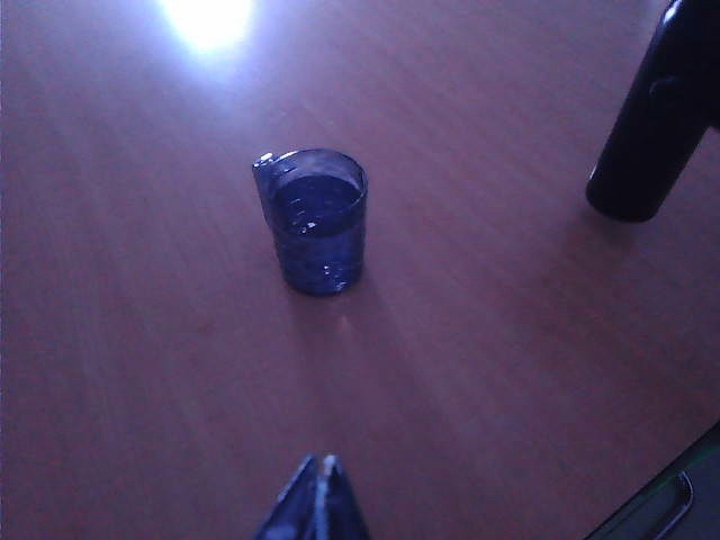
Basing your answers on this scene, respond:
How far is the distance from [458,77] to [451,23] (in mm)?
143

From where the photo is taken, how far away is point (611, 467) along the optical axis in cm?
35.5

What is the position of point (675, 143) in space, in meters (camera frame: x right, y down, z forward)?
(0.241, -0.101, 0.405)

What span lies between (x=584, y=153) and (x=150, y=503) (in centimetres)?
52.9

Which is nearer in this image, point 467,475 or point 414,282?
point 467,475

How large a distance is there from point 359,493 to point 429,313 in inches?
6.11

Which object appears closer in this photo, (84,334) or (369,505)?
(369,505)

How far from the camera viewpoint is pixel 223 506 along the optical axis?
336 mm

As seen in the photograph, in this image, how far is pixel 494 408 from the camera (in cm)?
38.0

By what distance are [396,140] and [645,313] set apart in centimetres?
30.9

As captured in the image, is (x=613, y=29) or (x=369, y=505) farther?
(x=613, y=29)

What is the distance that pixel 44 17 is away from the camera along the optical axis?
2.432ft

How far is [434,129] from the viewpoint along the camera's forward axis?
591 mm

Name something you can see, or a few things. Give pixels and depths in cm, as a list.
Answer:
- leaning thermos cup [658,113]: 39.4 cm

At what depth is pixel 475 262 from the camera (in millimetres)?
468

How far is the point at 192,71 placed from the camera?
2.158 ft

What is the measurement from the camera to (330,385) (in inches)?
15.36

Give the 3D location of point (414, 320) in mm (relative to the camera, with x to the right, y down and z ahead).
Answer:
(38, 41, 427)
